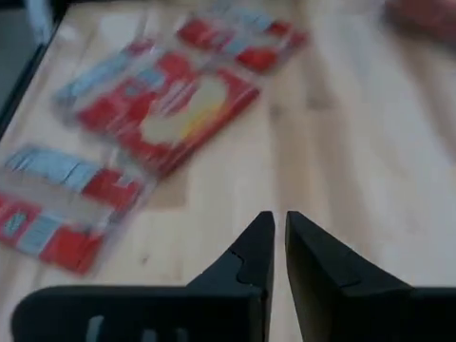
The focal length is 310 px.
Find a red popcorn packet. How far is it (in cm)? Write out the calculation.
Position in the image: (48, 205)
Edges: (29, 254), (65, 154)
Size in the image = sqrt((65 - 29)**2 + (254 - 154)**2) = 106 px
Physical size ~ 11.0 cm
Distance from the camera = focal length * physical size / size in the image = 310 * 11.0 / 106 = 32.2 cm
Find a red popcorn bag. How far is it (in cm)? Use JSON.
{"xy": [232, 29], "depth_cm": 43.1}
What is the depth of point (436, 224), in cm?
27.2
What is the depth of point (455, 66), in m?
0.377
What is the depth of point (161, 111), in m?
0.353
